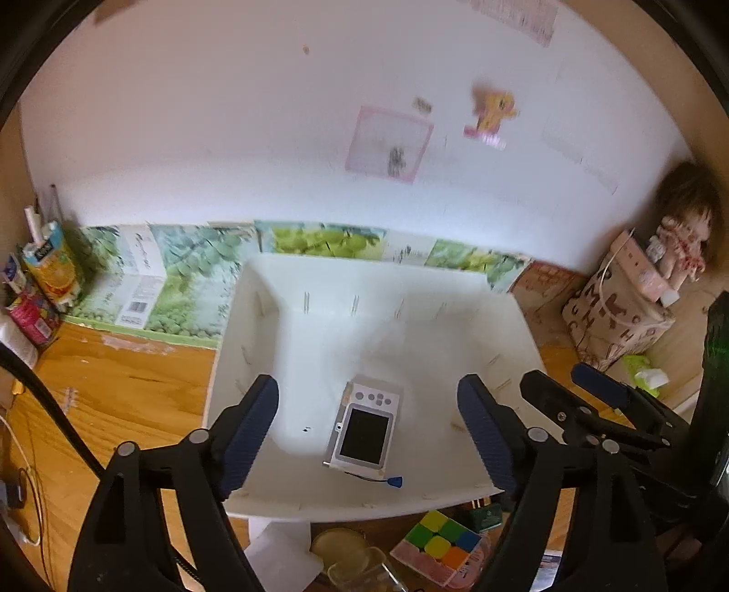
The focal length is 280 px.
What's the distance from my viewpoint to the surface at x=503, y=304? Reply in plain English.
The camera is 0.323 metres from the surface at x=503, y=304.
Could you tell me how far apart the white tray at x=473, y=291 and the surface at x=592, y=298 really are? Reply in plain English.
That's roughly 0.248 metres.
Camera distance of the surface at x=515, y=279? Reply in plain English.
That's 0.384 metres.
